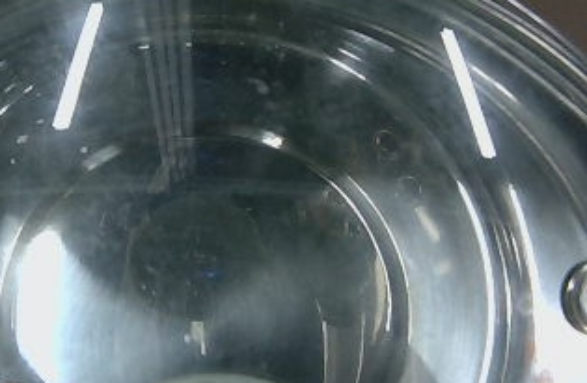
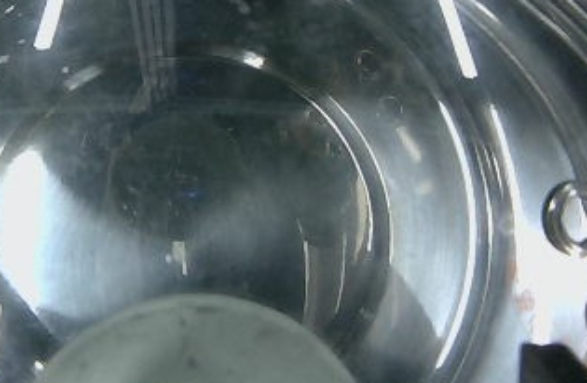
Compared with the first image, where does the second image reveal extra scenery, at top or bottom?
bottom
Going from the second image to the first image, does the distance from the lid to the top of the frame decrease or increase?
increase
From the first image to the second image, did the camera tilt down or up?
down
